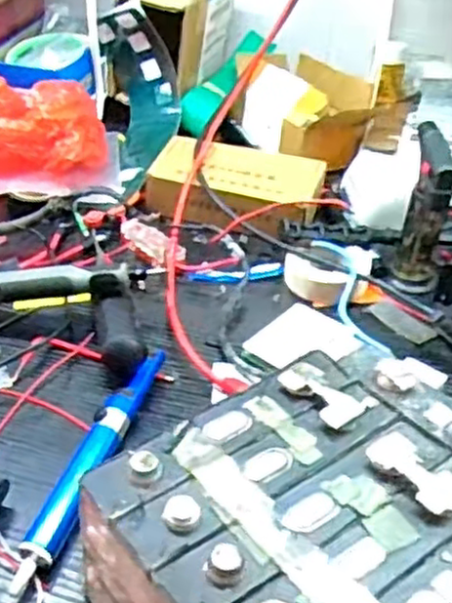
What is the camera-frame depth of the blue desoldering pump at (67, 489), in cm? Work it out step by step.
Edges: (151, 352), (16, 597)
Real size across the view ≈ 17.1 cm
Apparent size = √((151 − 16)² + (597 − 352)²) = 280 px
Focal length ≈ 720 px
Distance from the camera = focal length × real size ÷ apparent size = 720 × 17.1 ÷ 280 = 44.0 cm
